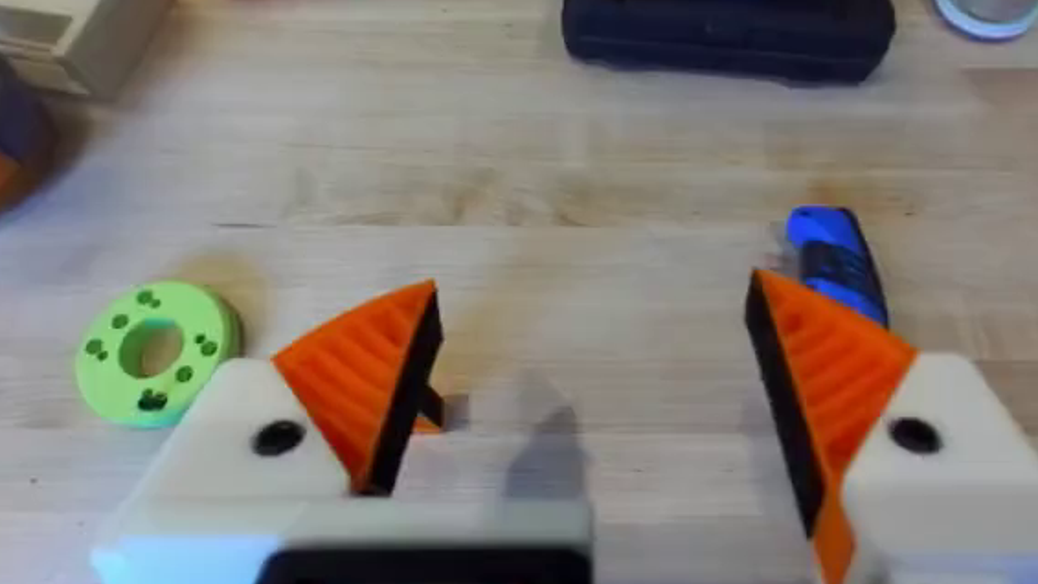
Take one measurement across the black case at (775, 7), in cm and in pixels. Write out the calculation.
Actual size: about 22.3 cm
Edge pixels: (564, 7), (891, 7)
Size in pixels = 891 - 564 = 327 px
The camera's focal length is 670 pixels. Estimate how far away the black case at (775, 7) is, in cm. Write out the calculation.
Depth = focal length * actual size / size in pixels = 670 * 22.3 / 327 = 45.7 cm
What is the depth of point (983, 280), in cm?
44.1
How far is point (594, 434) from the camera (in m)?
0.399
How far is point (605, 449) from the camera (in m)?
0.396
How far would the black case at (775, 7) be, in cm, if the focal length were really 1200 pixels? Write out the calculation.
Depth = focal length * actual size / size in pixels = 1200 * 22.3 / 327 = 81.8 cm
